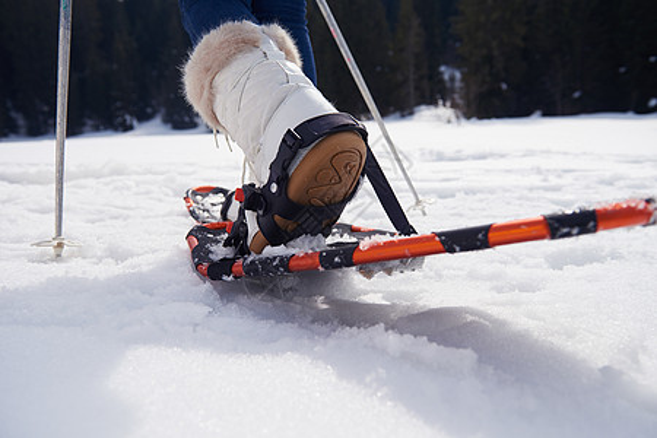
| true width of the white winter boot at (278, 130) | 4 inches |
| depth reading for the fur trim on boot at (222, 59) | 28 inches |
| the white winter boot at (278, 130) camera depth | 25 inches |
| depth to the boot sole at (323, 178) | 24 inches |
